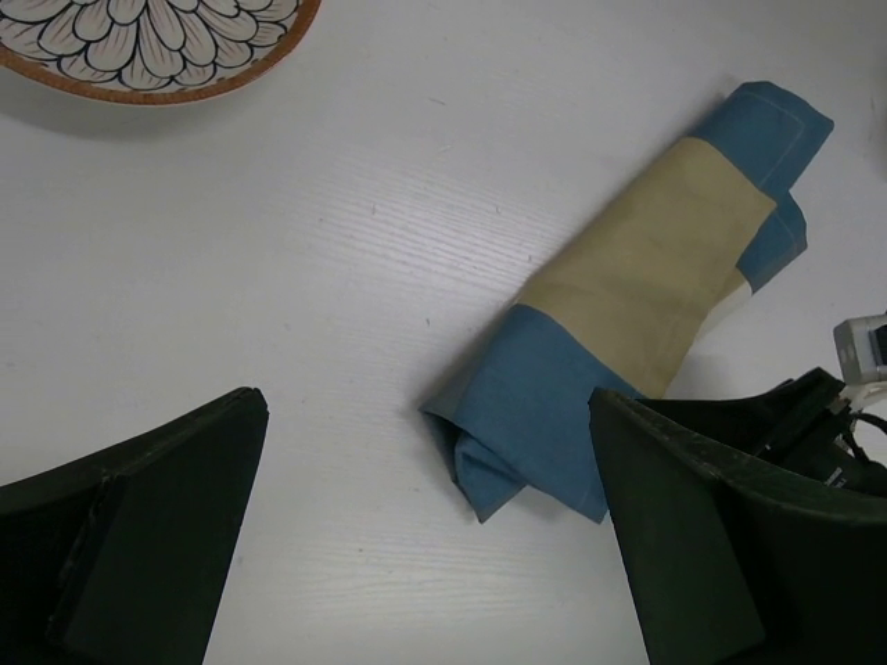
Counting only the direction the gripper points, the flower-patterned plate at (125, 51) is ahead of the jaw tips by 217 millimetres.
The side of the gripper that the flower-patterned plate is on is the left.
